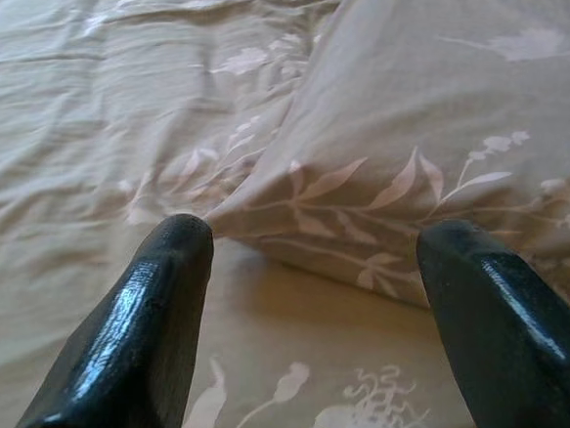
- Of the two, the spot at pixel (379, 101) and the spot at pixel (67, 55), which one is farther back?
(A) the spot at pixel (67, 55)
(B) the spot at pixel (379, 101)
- (A) the spot at pixel (67, 55)
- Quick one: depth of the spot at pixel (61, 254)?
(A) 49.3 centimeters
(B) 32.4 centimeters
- (B) 32.4 centimeters
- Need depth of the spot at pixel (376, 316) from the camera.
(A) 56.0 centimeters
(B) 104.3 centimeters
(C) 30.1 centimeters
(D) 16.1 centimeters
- (C) 30.1 centimeters
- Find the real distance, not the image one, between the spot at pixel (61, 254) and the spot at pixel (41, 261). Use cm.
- 1.5 centimeters
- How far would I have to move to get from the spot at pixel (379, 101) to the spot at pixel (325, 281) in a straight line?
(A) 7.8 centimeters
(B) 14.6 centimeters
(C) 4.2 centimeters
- (B) 14.6 centimeters
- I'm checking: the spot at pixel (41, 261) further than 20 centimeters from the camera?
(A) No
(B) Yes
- (B) Yes
